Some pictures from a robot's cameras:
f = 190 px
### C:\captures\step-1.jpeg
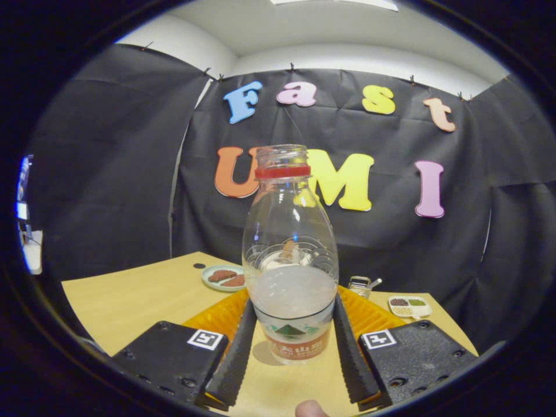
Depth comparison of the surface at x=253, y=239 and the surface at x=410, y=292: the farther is the surface at x=410, y=292.
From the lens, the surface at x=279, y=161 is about ten centimetres away.
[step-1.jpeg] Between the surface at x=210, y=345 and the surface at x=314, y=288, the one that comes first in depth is the surface at x=210, y=345.
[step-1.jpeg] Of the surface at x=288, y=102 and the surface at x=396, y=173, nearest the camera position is the surface at x=396, y=173.
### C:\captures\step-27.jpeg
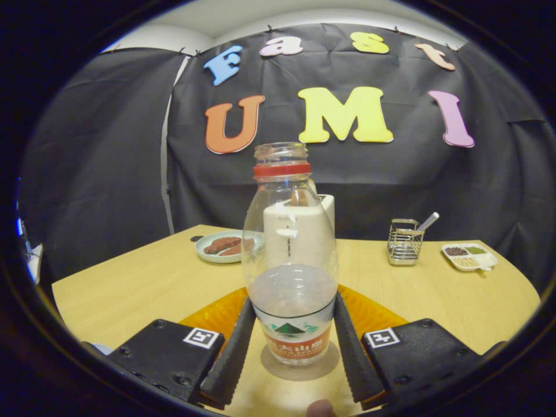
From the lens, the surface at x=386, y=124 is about fifty-four centimetres away.
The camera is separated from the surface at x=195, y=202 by ninety-four centimetres.
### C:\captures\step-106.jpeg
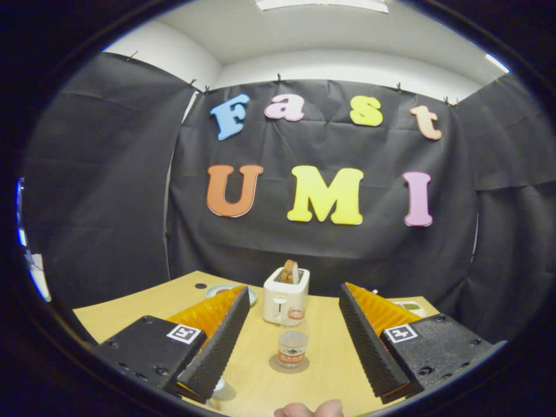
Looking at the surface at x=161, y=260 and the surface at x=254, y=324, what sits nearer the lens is the surface at x=254, y=324.
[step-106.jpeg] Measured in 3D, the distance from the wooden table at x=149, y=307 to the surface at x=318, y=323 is sixty-one centimetres.
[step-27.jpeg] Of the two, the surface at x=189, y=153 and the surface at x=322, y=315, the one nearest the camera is the surface at x=322, y=315.
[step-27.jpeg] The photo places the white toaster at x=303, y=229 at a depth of ten centimetres.
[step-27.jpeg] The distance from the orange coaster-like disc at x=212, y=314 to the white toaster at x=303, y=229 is nine centimetres.
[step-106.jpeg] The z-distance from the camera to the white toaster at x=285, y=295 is forty-nine centimetres.
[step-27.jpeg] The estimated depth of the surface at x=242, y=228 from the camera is eighty-three centimetres.
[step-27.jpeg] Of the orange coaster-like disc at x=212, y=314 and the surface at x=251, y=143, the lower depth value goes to the orange coaster-like disc at x=212, y=314.
